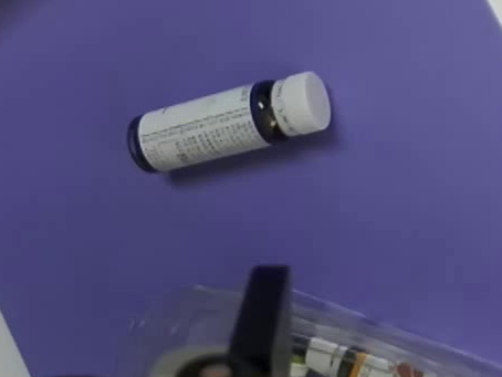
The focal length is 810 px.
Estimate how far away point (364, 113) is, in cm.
30.2
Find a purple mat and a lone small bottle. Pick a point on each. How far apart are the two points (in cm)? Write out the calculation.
Purple mat: pixel (357, 4), depth ≈ 30.0 cm
Lone small bottle: pixel (226, 122), depth ≈ 29.5 cm
Gap across the image ≈ 6.5 cm
Depth gap = 30.0 - 29.5 = 0.5 cm
Total distance = √(gap across the image² + depth gap²) = √(6.5² + 0.5²) = 6.5 cm
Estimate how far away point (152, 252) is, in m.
0.342
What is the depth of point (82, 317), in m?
0.359
